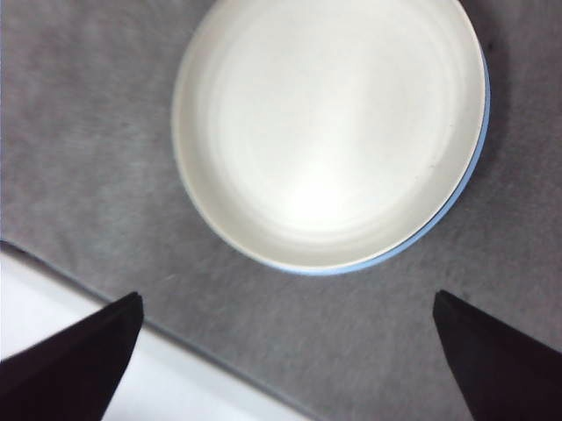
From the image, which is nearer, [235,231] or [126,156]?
[235,231]

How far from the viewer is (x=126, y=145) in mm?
359

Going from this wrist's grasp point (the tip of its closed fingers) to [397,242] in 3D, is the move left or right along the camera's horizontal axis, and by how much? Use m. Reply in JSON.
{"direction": "right", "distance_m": 0.062}

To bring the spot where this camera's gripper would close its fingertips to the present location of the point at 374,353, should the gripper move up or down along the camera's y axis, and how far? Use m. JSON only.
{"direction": "down", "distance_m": 0.062}

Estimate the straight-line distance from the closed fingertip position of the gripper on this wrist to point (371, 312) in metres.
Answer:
0.15

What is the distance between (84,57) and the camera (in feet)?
1.29

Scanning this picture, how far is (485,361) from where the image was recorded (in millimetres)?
95

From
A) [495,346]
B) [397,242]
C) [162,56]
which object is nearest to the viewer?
[495,346]

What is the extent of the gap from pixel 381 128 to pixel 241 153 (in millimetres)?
103

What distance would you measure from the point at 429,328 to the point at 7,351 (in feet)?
1.38

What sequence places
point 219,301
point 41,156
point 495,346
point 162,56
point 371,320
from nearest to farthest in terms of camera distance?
1. point 495,346
2. point 371,320
3. point 219,301
4. point 162,56
5. point 41,156

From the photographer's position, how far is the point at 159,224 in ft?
1.10

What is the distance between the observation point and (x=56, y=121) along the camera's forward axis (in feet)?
1.33

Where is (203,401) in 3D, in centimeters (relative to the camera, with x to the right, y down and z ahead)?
(-6.4, 14.6, 30.2)

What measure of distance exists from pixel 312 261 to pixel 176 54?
0.22m

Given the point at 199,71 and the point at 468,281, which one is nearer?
the point at 468,281

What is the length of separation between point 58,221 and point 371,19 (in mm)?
339

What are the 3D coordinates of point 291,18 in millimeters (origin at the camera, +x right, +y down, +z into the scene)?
(3, -134, 280)

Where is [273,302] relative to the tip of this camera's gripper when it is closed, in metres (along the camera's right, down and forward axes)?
(-0.011, 0.038, 0.163)

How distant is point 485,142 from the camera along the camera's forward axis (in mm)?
235

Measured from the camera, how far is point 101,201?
36.9 cm

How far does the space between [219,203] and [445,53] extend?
176 millimetres

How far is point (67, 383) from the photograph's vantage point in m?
0.09

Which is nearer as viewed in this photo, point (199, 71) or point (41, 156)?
point (199, 71)

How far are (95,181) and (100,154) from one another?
0.086 ft

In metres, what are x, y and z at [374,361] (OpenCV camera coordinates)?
(0.055, 0.097, 0.251)

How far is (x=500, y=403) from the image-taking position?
3.54 inches
